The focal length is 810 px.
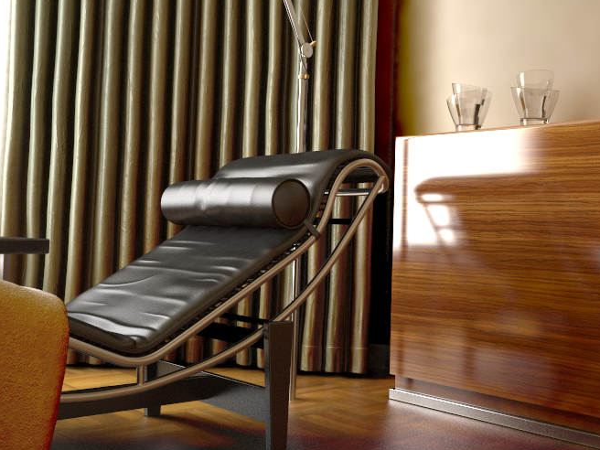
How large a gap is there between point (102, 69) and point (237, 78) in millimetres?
541

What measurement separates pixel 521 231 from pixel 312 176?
67 centimetres

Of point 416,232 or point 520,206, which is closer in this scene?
point 520,206

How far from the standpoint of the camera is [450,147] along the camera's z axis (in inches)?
101

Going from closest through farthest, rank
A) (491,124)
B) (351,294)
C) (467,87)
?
(467,87), (491,124), (351,294)

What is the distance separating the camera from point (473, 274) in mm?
2491

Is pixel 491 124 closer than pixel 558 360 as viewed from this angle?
No

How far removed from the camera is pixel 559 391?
2.24 meters

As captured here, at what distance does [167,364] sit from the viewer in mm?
2417

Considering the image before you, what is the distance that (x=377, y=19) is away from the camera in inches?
127

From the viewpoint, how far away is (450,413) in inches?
101

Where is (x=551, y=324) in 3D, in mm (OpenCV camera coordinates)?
(714, 283, 2268)

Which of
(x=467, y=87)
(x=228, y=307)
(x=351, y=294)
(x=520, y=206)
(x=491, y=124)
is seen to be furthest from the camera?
(x=351, y=294)

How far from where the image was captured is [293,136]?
3.24m

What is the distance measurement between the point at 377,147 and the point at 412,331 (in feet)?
3.26

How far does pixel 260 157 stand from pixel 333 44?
0.97 metres

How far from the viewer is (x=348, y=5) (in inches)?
126

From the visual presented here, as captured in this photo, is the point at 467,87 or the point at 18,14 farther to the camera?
the point at 18,14

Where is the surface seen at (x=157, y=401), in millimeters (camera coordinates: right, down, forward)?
(-365, 457, 2158)

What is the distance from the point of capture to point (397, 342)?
8.99ft

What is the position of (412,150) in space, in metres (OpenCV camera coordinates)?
(0.38, -0.25, 2.70)

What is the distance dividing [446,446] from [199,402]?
0.88m

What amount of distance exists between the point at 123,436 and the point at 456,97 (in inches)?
58.0
